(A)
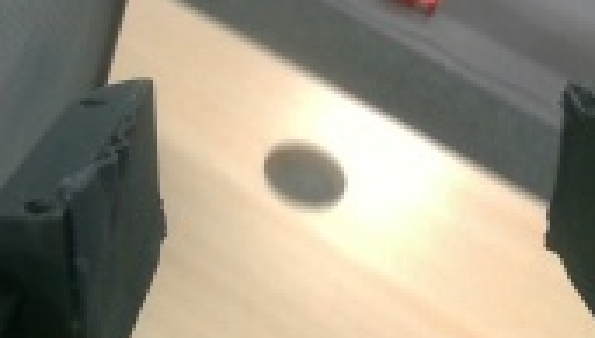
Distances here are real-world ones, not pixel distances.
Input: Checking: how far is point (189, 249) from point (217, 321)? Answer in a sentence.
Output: Point (189, 249) and point (217, 321) are 4.4 centimetres apart.
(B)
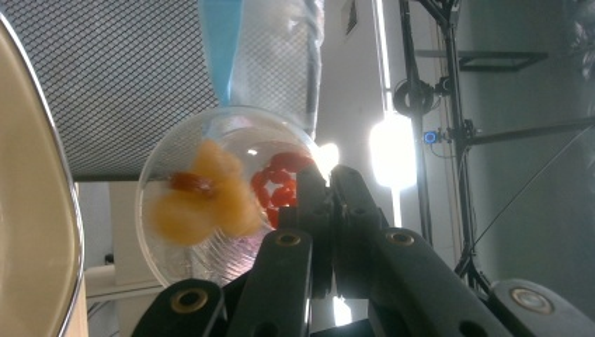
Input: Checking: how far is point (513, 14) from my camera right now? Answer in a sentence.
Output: From where the picture was taken, point (513, 14) is about 191.3 centimetres away.
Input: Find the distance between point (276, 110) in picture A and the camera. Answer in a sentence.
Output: Relative to the camera, point (276, 110) in picture A sits at a depth of 49.0 centimetres.
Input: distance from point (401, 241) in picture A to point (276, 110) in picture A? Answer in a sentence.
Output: The 3D distance between point (401, 241) in picture A and point (276, 110) in picture A comes to 11.8 centimetres.
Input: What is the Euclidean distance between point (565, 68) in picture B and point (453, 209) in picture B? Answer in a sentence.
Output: Taking depth into account, point (565, 68) in picture B and point (453, 209) in picture B are 105.7 centimetres apart.
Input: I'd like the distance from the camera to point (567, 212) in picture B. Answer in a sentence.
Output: The range from the camera to point (567, 212) in picture B is 171.8 centimetres.
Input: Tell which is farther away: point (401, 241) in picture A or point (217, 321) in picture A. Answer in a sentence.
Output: Ranking point (401, 241) in picture A and point (217, 321) in picture A by depth, the farther comes out as point (401, 241) in picture A.
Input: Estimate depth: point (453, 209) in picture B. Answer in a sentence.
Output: Along the camera's viewing axis, point (453, 209) in picture B is 182.9 centimetres out.
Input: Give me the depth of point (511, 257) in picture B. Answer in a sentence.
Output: The z-distance from the camera to point (511, 257) in picture B is 193.7 centimetres.
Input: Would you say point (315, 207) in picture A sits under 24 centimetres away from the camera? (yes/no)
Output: no
